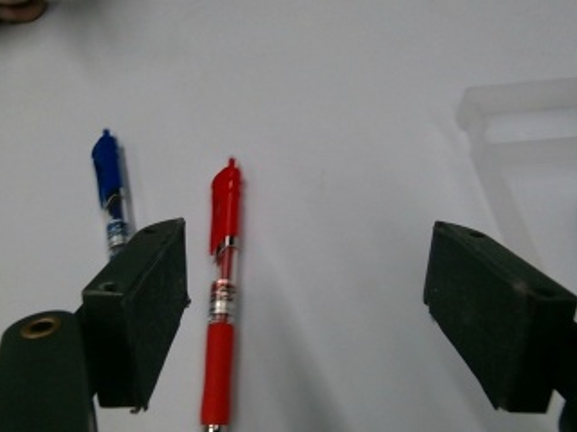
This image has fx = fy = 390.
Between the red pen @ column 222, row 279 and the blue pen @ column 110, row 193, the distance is 8.4 centimeters.
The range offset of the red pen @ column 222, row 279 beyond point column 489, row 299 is 9.6 centimeters.
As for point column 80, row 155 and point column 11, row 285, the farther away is point column 80, row 155.
